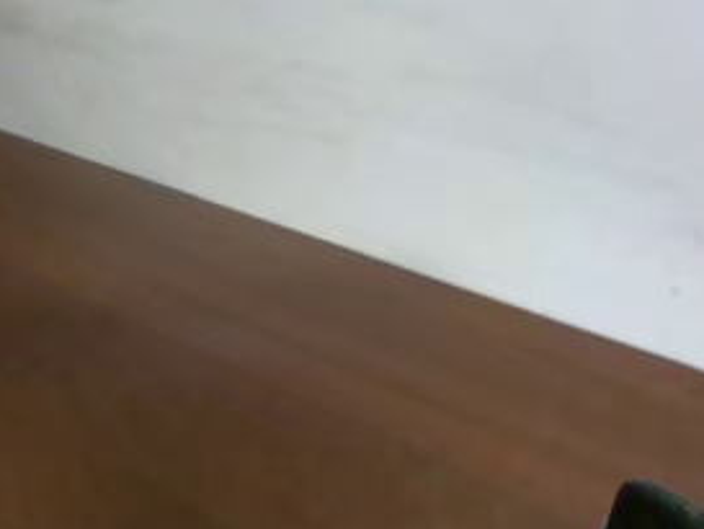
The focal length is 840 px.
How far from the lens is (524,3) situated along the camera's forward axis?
0.499 m

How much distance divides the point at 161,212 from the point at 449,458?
0.328 m

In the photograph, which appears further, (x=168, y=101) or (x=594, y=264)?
(x=168, y=101)

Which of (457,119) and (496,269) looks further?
(496,269)

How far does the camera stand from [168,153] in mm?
708

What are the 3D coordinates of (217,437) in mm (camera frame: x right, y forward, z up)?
(-84, 517, -107)

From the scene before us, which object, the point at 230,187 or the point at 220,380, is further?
the point at 230,187

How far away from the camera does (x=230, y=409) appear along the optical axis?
0.535m

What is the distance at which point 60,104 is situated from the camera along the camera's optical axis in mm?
741

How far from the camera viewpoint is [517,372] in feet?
1.877

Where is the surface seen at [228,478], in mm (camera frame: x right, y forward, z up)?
(-74, 494, -126)

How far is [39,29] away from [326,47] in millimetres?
291

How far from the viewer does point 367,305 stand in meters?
0.619

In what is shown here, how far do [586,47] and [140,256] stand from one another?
0.356m

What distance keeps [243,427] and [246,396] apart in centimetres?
2.7

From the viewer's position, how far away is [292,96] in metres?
0.613

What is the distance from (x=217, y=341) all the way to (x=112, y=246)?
0.145 metres

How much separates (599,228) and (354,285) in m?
0.173

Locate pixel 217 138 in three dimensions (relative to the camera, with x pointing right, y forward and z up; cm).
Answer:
(-11.0, 67.2, 10.3)

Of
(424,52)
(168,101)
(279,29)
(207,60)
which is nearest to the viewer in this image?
(424,52)

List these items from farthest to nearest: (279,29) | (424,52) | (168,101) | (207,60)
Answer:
(168,101), (207,60), (279,29), (424,52)

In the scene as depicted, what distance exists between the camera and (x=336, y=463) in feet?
1.665

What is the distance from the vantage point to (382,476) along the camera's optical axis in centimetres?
50.3
